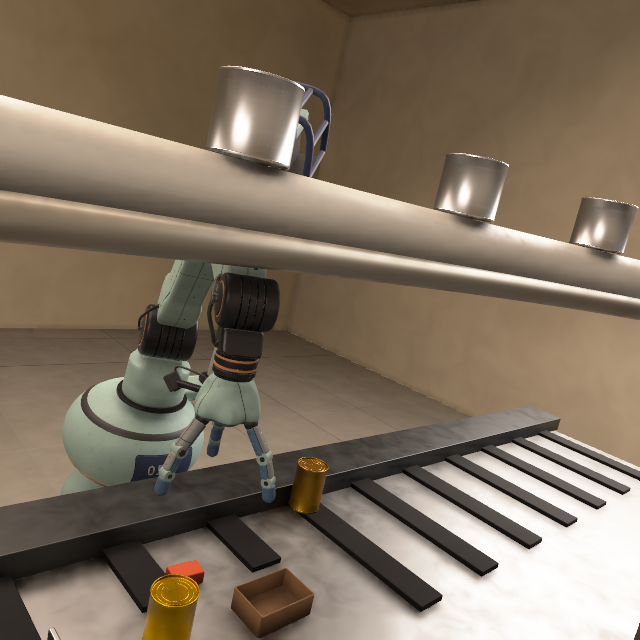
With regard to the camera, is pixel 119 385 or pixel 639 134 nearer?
pixel 119 385

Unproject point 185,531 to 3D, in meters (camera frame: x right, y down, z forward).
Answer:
(-0.231, 0.363, 0.969)

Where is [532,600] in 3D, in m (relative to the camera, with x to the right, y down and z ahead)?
(0.374, 0.493, 0.992)

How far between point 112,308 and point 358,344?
7.852 feet

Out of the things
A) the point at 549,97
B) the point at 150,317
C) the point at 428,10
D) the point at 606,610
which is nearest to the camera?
the point at 606,610

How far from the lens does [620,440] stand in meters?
3.982

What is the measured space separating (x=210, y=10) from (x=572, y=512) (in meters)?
4.997

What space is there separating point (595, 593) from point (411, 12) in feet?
18.142

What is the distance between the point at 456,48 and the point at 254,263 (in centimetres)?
510.4

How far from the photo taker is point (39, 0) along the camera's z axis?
4.050 m

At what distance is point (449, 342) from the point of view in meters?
5.000

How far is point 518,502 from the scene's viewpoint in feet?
4.493

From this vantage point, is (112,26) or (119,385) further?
(112,26)

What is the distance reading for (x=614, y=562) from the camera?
1.183 meters

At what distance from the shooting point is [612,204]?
1.152m

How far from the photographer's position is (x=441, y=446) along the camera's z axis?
150.0 cm

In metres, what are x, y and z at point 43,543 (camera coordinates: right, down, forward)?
(-0.393, 0.318, 0.801)

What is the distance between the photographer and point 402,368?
211.23 inches

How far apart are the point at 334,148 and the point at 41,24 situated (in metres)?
2.957

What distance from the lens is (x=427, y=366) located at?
516.2 centimetres

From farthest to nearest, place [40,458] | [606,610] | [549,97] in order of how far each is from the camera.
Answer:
[549,97]
[40,458]
[606,610]

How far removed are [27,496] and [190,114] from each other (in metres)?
3.710

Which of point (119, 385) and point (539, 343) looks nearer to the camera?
point (119, 385)
